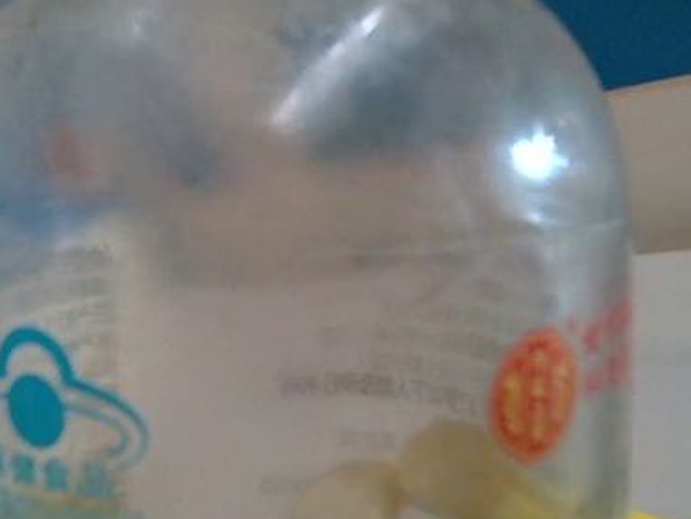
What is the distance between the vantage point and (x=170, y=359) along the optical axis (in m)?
0.050

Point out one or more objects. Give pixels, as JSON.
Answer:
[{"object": "vial", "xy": [268, 229]}]

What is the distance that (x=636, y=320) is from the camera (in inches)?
21.00

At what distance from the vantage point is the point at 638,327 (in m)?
0.524

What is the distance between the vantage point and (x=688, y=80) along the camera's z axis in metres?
0.600

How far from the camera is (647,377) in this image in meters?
0.473

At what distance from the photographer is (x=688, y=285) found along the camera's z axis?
55.5cm

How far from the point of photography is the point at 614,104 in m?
0.628

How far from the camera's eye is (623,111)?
24.71 inches
